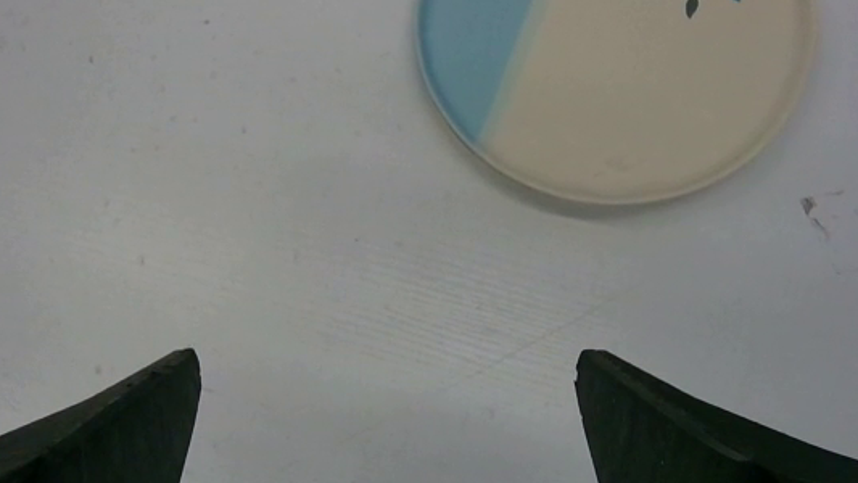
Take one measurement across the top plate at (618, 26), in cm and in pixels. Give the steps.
Real size ≈ 21.9 cm
Edge pixels: (417, 41), (815, 41)
Size in the image = 815 − 417 = 398 px
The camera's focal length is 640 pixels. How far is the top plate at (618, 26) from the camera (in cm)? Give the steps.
Distance from the camera = focal length × real size ÷ size in the image = 640 × 21.9 ÷ 398 = 35.2 cm
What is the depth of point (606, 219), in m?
0.34
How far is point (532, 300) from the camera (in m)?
0.34
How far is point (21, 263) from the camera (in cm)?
35.9
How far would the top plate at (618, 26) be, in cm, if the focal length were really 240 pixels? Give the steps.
Distance from the camera = focal length × real size ÷ size in the image = 240 × 21.9 ÷ 398 = 13.2 cm
